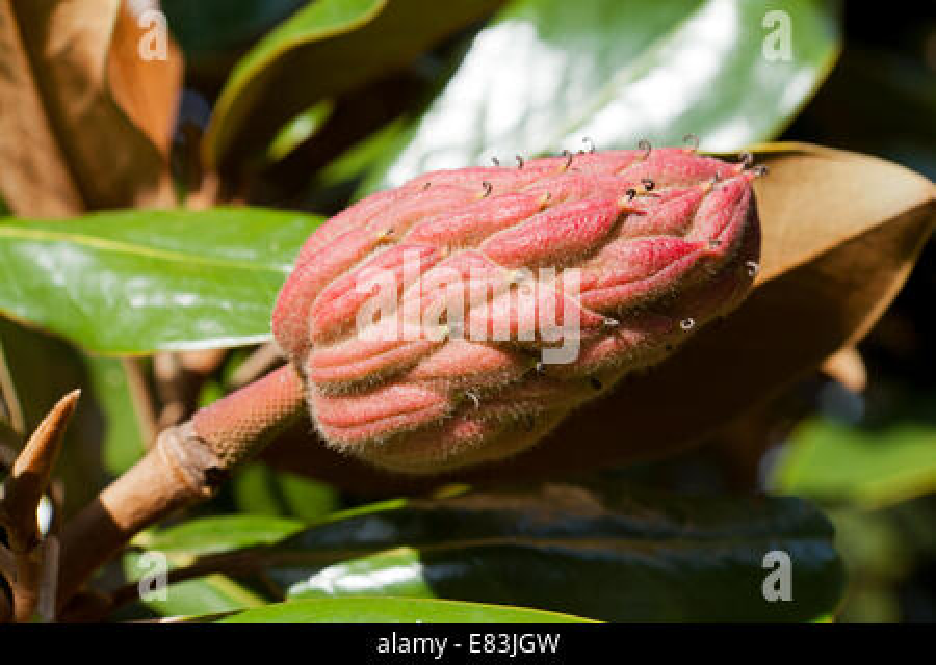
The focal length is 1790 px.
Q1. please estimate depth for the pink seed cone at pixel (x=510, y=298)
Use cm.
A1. 30 centimeters

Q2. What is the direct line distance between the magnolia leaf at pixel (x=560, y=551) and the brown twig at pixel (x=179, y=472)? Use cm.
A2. 8 centimeters

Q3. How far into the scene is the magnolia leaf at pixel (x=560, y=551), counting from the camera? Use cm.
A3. 37 centimeters

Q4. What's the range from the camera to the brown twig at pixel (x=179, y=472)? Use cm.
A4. 33 centimeters

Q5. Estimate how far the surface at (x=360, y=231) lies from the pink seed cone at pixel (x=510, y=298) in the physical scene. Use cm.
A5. 3 centimeters

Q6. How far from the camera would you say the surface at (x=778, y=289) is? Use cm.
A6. 37 centimeters

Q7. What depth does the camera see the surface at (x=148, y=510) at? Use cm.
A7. 33 centimeters

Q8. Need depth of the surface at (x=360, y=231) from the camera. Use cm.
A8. 32 centimeters

